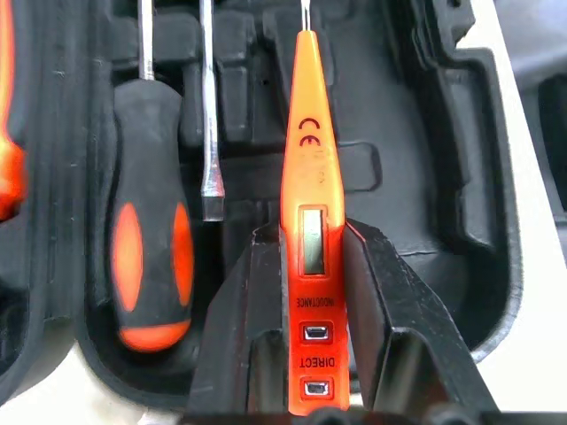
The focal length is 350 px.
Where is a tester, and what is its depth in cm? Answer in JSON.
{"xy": [305, 221], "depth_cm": 8.8}
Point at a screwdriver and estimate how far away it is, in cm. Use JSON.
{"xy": [150, 265], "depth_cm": 10.5}
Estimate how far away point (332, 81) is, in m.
0.122
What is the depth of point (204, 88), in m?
0.126
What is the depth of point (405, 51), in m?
0.136
